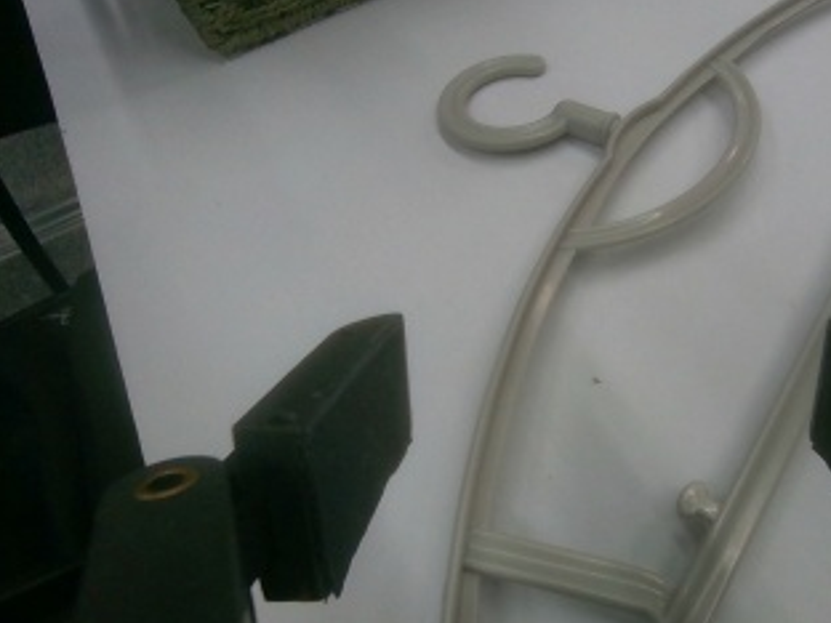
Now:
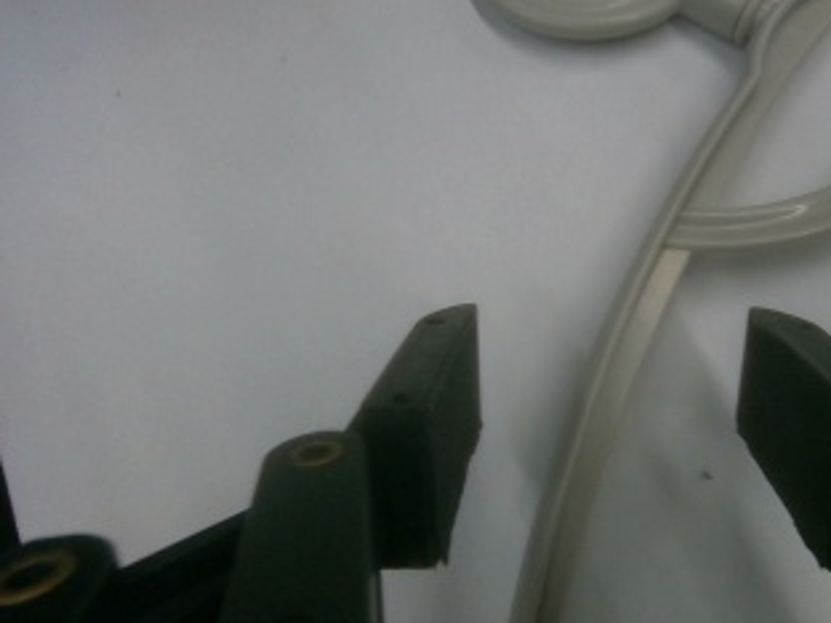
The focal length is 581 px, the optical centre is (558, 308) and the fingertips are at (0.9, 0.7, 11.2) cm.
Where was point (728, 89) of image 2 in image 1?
[594, 167]
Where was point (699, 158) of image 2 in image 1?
[578, 201]
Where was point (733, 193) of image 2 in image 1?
[602, 218]
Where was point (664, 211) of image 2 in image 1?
[557, 230]
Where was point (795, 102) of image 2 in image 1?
[639, 172]
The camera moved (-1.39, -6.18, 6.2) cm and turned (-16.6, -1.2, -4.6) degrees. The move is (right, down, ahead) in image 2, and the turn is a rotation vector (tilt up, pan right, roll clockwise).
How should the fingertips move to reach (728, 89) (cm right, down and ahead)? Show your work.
Same point in image 1: (594, 167)
Lens distortion: small
Corrected for the turn = (594, 167) rotated by (16.6, 1.2, 4.6) degrees = (632, -26)
Disparity in y = -26 - 89 = -115 px
Pixels from centre = -26 - 308 = -334 px
Depth = (focal length * move down - pixels from centre * move ahead) / disparity = (581 * (-6.18) - (-334) * 6.2) / (-115) = (-3590.58 - (-2070.8)) / (-115) = -1519.78 / (-115) = 13.2 cm
Right of the camera = (x - centre x) * depth / focal length = (728 - 558) * 13.2 / 581 = 3.9 cm
Down from the camera = (y - centre y) * depth / focal length = (89 - 308) * 13.2 / 581 = -5.0 cm
From the fingertips = (right, down, depth) - fingertips = (3.9, -5.0, 13.2) - (0.9, 0.7, 11.2) = (3.0, -5.7, 2.0) cm
If I closed now, would that point be between the fingertips? no
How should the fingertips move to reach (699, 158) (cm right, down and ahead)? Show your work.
Same point in image 1: (578, 201)
Lens distortion: small
Corrected for the turn = (578, 201) rotated by (16.6, 1.2, 4.6) degrees = (610, 14)
Disparity in y = 14 - 158 = -144 px
Pixels from centre = 14 - 308 = -294 px
Depth = (focal length * move down - pixels from centre * move ahead) / disparity = (581 * (-6.18) - (-294) * 6.2) / (-144) = (-3590.58 - (-1822.8)) / (-144) = -1767.78 / (-144) = 12.3 cm
Right of the camera = (x - centre x) * depth / focal length = (699 - 558) * 12.3 / 581 = 3.0 cm
Down from the camera = (y - centre y) * depth / focal length = (158 - 308) * 12.3 / 581 = -3.2 cm
From the fingertips = (right, down, depth) - fingertips = (3.0, -3.2, 12.3) - (0.9, 0.7, 11.2) = (2.1, -3.9, 1.1) cm
If I closed now, would that point be between the fingertips? no
